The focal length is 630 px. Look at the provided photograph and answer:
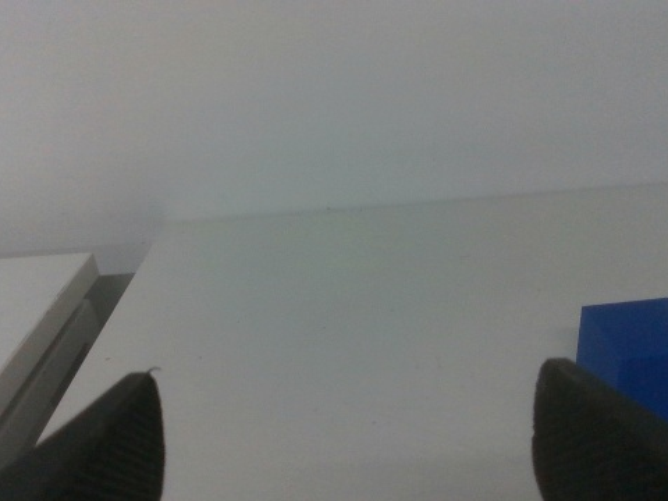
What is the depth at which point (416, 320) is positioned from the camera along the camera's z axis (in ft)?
1.48

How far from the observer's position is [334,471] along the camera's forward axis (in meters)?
0.34

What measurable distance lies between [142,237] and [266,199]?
138mm

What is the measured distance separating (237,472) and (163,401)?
8.4 cm

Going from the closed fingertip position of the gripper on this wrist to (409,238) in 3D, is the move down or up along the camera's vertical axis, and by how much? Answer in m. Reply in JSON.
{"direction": "up", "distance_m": 0.042}

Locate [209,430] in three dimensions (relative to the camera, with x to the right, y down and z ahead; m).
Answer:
(-0.074, 0.107, 0.373)

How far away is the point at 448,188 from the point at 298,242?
0.16 metres

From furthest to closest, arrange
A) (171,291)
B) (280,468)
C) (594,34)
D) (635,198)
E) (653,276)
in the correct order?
1. (635,198)
2. (594,34)
3. (171,291)
4. (653,276)
5. (280,468)

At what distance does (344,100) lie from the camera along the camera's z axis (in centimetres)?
58.6

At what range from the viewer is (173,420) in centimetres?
38.3

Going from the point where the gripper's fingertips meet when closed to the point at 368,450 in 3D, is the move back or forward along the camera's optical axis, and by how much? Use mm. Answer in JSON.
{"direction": "forward", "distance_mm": 230}

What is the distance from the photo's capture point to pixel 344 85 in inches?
22.81

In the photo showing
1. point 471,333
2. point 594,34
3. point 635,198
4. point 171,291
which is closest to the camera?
point 471,333

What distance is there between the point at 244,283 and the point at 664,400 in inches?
12.45

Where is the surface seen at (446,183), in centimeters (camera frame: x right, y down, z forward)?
(11.1, -6.7, 62.5)

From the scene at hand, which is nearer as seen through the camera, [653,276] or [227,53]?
[653,276]

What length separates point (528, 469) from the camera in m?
0.33

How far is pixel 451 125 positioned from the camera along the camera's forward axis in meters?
0.60

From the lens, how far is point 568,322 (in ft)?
1.43

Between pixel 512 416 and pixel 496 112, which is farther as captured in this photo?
pixel 496 112

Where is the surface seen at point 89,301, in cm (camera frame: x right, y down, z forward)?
(-23.2, 4.8, 59.8)

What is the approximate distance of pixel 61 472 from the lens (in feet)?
0.27

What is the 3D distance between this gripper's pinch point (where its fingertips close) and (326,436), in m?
0.25

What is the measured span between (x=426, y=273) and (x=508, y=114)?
19.0 cm

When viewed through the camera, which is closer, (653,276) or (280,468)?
(280,468)

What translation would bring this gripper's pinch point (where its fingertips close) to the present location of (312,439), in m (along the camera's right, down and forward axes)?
(-0.015, 0.077, 0.241)

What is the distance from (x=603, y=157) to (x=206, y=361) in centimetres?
42.4
